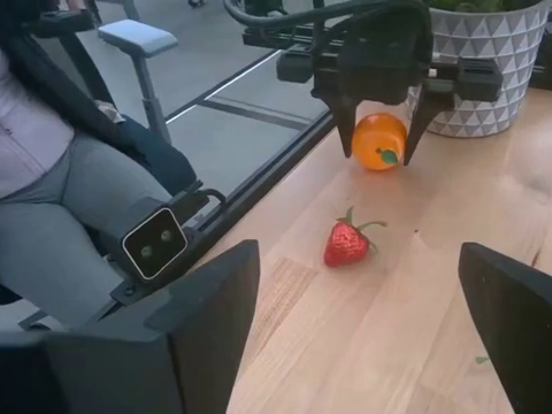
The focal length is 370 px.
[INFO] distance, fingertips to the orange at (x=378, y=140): 9.9in
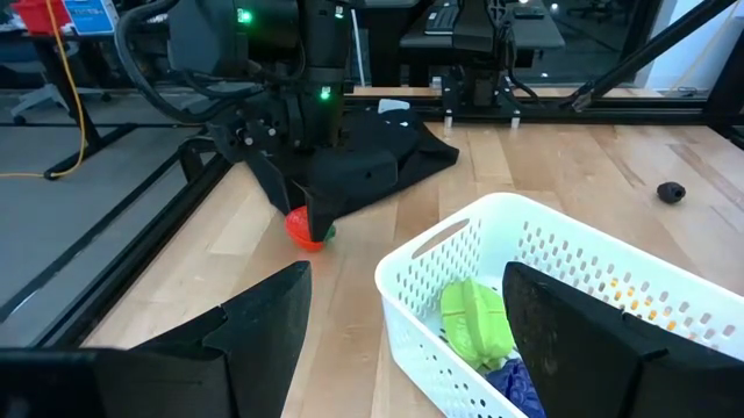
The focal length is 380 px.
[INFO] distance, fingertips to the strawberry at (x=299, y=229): 10.5in
